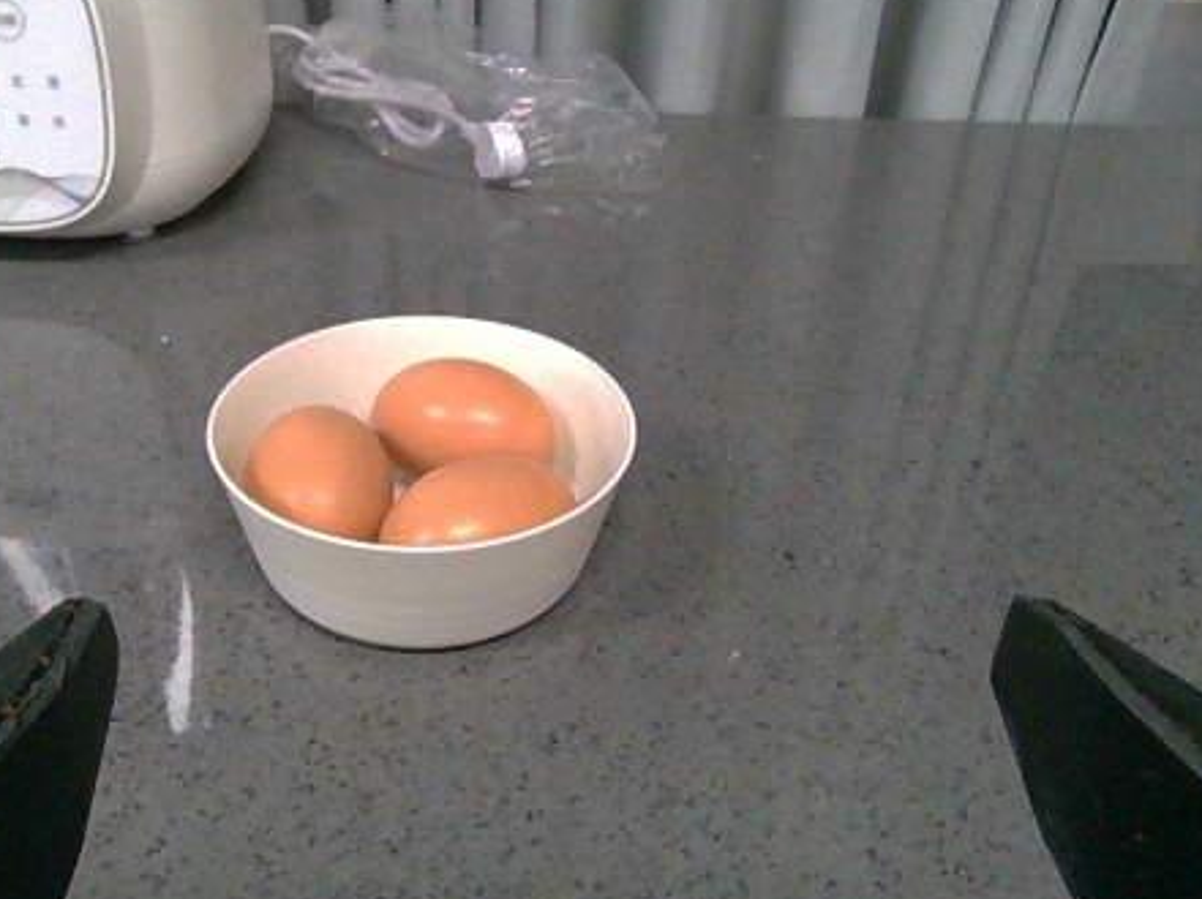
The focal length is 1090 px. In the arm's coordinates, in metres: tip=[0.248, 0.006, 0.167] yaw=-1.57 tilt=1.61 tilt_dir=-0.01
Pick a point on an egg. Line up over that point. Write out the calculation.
Egg: at (461, 409)
Going straight down, the gripper lands: below the picture
Offset right in the picture ~ -0.004 m
Offset up in the picture ~ 0.206 m
Picture right, in the arm's axes = (cos(yaw), sin(yaw)) = (cos(-1.57), sin(-1.57)) = (0.001, -1.000)
Picture up, in the arm's axes = (-sin(yaw), cos(yaw)) = (1.000, 0.001)
Move = offset right * picture right + offset up * picture up = -0.004 * (0.001, -1.000) + 0.206 * (1.000, 0.001) = (0.206, 0.004) m
New position = tip + move = (0.248, 0.006) + (0.206, 0.004) = (0.454, 0.010) m
Length of the move = sqrt(0.206**2 + 0.004**2) = 0.206 m
Already lined up (within 0.02 m)? 0.206 >= 0.02, so no
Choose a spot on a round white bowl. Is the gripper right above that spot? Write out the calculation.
Round white bowl: at (421, 578)
Going straight down, the gripper lands: below the picture
Offset right in the picture ~ -0.015 m
Offset up in the picture ~ 0.133 m
Picture right, in the arm's axes = (cos(yaw), sin(yaw)) = (cos(-1.57), sin(-1.57)) = (0.001, -1.000)
Picture up, in the arm's axes = (-sin(yaw), cos(yaw)) = (1.000, 0.001)
Move = offset right * picture right + offset up * picture up = -0.015 * (0.001, -1.000) + 0.133 * (1.000, 0.001) = (0.133, 0.015) m
New position = tip + move = (0.248, 0.006) + (0.133, 0.015) = (0.381, 0.021) m
Length of the move = sqrt(0.133**2 + 0.015**2) = 0.134 m
Lined up (within 0.02 m)? 0.134 >= 0.02, so no
